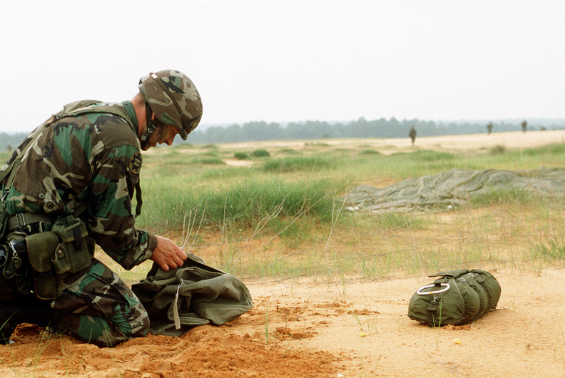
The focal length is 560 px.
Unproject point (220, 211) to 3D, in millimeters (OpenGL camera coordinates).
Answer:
(-801, -289, -7211)

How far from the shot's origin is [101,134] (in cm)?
270

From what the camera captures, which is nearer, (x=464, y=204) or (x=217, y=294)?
(x=217, y=294)

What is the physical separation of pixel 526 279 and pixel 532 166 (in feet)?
40.5

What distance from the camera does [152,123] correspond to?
9.73 ft

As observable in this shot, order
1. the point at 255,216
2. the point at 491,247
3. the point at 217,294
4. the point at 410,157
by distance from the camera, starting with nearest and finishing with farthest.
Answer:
the point at 217,294
the point at 491,247
the point at 255,216
the point at 410,157

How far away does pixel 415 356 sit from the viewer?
2.57 meters

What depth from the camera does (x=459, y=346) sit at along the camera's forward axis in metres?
2.71

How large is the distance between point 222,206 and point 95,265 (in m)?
4.26

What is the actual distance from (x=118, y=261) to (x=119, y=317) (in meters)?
0.28

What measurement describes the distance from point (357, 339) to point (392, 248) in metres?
3.32

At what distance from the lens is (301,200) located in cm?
727

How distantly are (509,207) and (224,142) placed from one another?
5394 cm

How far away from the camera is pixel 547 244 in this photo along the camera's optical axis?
5811 mm

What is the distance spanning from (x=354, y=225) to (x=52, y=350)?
5035 millimetres

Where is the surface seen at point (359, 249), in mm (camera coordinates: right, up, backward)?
(850, -669, -6234)

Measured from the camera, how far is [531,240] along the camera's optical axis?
6.09 meters

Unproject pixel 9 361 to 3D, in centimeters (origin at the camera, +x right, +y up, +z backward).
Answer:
(-124, -79, -254)

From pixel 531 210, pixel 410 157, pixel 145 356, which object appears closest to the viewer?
pixel 145 356

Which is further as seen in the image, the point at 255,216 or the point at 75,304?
the point at 255,216

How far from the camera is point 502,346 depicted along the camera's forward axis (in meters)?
2.74

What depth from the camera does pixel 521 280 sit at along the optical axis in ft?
13.4
